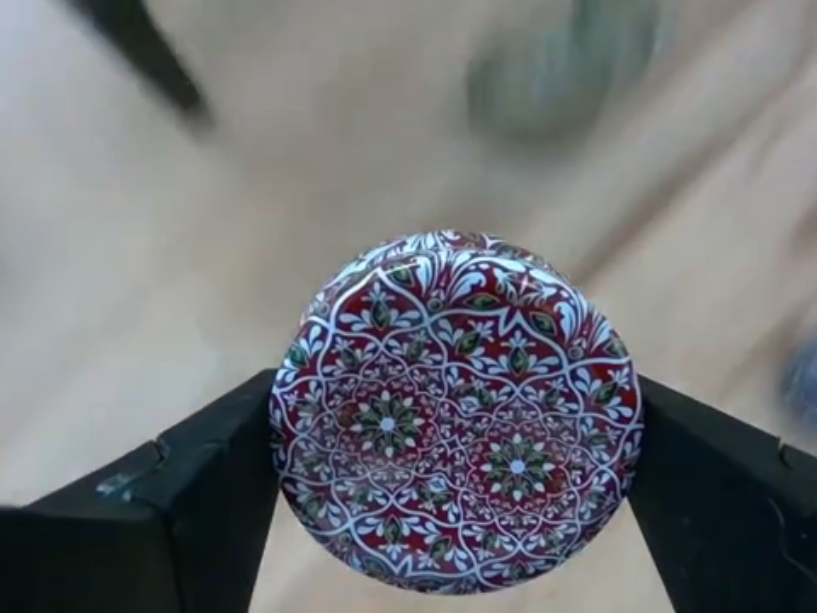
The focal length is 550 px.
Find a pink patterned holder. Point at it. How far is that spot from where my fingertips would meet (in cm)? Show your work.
Where the fingertips would meet: at (448, 409), depth ≈ 11.0 cm
Pink patterned holder: at (455, 411), depth ≈ 8.7 cm
Ahead = object depth − fingertip depth = 8.7 − 11.0 = -2.3 cm
Right of the fingertips ≈ -0.1 cm
Down from the fingertips ≈ -0.4 cm
Total distance = √(ahead² + right² + down²) = √((-2.3)² + (-0.1)² + (-0.4)²) = 2.3 cm
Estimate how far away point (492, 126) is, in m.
0.292
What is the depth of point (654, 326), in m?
0.307
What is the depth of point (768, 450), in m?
0.071
